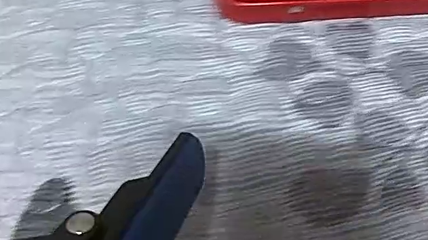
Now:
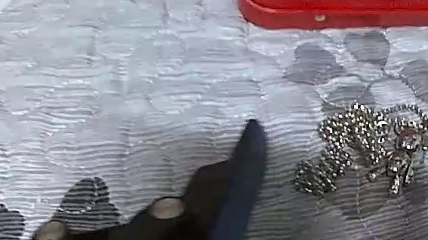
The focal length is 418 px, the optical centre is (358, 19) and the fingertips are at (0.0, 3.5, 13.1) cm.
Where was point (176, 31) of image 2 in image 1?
[150, 29]
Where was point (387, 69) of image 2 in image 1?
[370, 62]
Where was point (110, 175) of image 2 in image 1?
[77, 174]
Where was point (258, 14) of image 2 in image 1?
[232, 9]
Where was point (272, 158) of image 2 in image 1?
[234, 159]
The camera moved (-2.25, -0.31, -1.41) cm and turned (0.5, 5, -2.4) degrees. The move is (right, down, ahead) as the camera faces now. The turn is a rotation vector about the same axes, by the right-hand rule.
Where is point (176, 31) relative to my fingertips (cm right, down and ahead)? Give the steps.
In image 1: (150, 29)
Lens distortion: too large to triangulate
Depth by eye ≈ 16.0 cm
Right of the camera ≈ -7.5 cm
Down from the camera ≈ 0.5 cm
From the fingertips = (right, down, depth) - fingertips = (-7.5, 0.5, 16.0) - (0.0, 3.5, 13.1) = (-7.5, -3.0, 2.9) cm
Would the fingertips close on that exact spot? no
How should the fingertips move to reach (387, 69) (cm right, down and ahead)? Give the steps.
In image 1: (370, 62)
Lens distortion: small
Corrected for the turn = (370, 62) rotated by (-0.5, -5, 2.4) degrees = (332, 65)
Shift in x = 332 - 387 = -55 px
Pixels from centre = 332 - 358 = -26 px
Depth = (focal length * move right - pixels from centre * move ahead) / shift = (418 * (-2.25) - (-26) * (-1.41)) / (-55) = (-940.5 - 36.66) / (-55) = -977.16 / (-55) = 17.8 cm
Right of the camera = (x - centre x) * depth / focal length = (387 - 358) * 17.8 / 418 = 1.2 cm
Down from the camera = (y - centre y) * depth / focal length = (69 - 19) * 17.8 / 418 = 2.1 cm
From the fingertips = (right, down, depth) - fingertips = (1.2, 2.1, 17.8) - (0.0, 3.5, 13.1) = (1.2, -1.4, 4.7) cm
Would the fingertips close on that exact spot? no
